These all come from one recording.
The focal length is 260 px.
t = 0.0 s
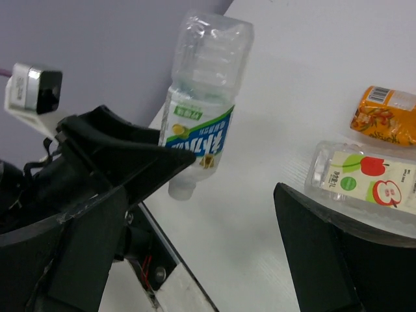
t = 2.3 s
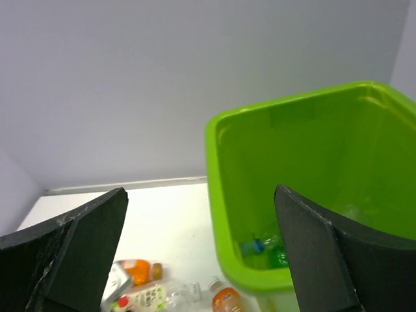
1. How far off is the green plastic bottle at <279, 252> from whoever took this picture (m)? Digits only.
0.546
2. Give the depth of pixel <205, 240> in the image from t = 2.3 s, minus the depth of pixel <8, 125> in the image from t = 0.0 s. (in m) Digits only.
0.128
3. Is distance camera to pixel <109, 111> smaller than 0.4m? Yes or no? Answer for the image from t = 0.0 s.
yes
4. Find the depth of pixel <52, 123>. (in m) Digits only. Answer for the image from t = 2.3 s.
0.785
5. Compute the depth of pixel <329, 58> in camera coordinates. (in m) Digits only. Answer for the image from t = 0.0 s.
0.455
